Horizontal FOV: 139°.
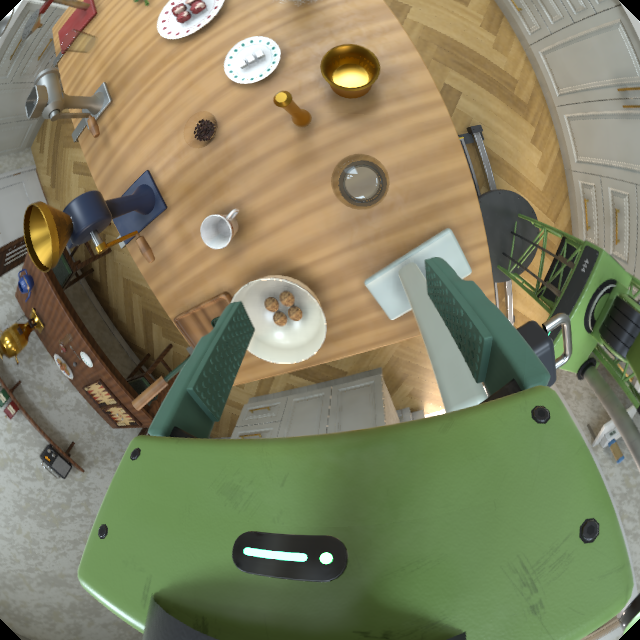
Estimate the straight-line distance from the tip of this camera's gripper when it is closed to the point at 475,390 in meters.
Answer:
0.172

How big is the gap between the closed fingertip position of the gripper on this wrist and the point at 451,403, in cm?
16.7

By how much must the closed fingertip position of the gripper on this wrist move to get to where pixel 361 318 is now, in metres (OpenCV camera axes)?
(0.092, 0.009, 0.481)

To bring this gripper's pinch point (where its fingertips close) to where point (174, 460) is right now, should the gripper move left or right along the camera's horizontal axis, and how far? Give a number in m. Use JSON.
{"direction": "left", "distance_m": 0.042}

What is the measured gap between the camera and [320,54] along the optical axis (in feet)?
1.069

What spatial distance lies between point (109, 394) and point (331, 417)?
1536mm

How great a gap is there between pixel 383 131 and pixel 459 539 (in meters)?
0.555

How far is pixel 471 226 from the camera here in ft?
1.561

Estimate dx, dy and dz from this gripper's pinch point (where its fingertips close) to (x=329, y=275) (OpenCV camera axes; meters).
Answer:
(0.014, -0.086, 0.433)

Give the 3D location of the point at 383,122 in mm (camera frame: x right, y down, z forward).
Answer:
(121, -376, 395)

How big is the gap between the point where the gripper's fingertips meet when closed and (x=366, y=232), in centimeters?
41.8

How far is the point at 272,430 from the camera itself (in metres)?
1.747

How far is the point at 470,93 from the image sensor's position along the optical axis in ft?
2.870

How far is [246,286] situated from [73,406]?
2.211 metres

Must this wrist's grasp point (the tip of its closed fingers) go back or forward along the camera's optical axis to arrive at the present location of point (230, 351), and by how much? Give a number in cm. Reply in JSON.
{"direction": "back", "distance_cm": 1.9}

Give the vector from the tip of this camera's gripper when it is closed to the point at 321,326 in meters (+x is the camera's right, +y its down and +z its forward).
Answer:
(-0.004, 0.027, 0.439)

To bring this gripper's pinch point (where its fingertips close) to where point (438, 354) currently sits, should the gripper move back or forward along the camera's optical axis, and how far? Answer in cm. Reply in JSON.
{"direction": "forward", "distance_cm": 13.3}

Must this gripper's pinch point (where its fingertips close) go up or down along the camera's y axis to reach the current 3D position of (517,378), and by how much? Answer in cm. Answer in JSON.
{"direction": "down", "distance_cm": 2.9}

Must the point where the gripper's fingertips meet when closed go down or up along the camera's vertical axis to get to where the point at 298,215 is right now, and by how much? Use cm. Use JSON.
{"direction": "up", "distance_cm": 20.3}

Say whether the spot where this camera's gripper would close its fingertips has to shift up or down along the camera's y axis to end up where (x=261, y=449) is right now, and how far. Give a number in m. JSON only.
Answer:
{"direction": "down", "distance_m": 0.039}
